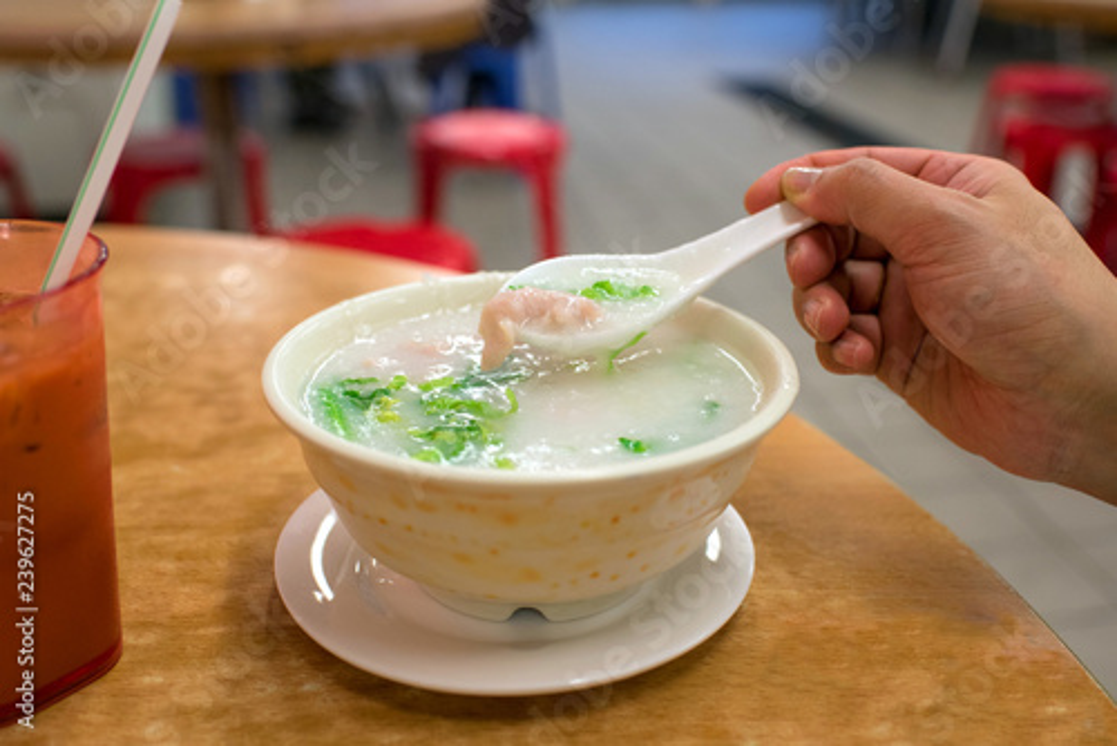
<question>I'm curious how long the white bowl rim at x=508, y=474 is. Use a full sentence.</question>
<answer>The longest measurement of the white bowl rim at x=508, y=474 is around 15.7 centimetres.</answer>
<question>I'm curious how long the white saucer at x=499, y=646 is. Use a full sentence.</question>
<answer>The longest measurement of the white saucer at x=499, y=646 is around 14.4 centimetres.</answer>
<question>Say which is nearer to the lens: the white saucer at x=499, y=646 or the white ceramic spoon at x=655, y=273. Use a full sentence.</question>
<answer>Comparing the white saucer at x=499, y=646 with the white ceramic spoon at x=655, y=273, the nearer to the camera is the white saucer.</answer>
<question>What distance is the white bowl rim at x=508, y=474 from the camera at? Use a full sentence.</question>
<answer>Along the camera's viewing axis, the white bowl rim at x=508, y=474 is 47.9 centimetres out.</answer>
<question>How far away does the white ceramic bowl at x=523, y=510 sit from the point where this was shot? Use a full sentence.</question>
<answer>In this image, the depth of the white ceramic bowl at x=523, y=510 is roughly 48.5 centimetres.</answer>
